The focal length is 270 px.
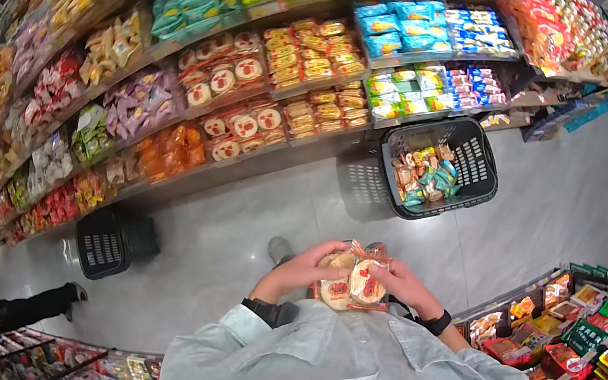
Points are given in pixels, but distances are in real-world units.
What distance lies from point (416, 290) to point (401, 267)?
5.6 centimetres

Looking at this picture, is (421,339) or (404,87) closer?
(421,339)

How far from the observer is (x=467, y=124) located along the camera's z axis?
105.3 cm

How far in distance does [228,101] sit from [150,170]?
46.1cm

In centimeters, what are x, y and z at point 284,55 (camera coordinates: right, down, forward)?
(-6.1, -40.8, 75.1)

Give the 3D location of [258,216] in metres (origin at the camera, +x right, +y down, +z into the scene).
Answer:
(-0.262, 0.154, 1.552)

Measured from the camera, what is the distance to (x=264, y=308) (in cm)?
44.2

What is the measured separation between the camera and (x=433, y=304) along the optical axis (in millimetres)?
420

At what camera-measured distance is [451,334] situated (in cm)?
39.1

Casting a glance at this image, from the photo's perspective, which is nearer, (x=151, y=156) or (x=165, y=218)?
(x=151, y=156)

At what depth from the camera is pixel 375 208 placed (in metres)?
1.518

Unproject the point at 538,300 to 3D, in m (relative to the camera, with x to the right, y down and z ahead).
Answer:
(1.386, 0.620, 1.052)

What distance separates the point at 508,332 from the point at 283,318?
1509mm

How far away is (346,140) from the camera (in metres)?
1.304

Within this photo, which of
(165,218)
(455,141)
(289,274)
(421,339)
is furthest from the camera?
(165,218)

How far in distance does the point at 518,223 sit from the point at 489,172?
0.655 meters

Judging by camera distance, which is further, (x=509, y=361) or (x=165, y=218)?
(x=165, y=218)

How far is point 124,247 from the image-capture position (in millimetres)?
1192

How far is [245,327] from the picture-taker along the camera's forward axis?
40.0 cm

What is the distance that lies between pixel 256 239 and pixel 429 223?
101.0 cm

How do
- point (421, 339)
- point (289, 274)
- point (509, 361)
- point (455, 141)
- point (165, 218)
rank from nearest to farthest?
1. point (421, 339)
2. point (289, 274)
3. point (509, 361)
4. point (455, 141)
5. point (165, 218)

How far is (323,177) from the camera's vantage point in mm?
1507

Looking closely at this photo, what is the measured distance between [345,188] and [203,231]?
90.9 cm
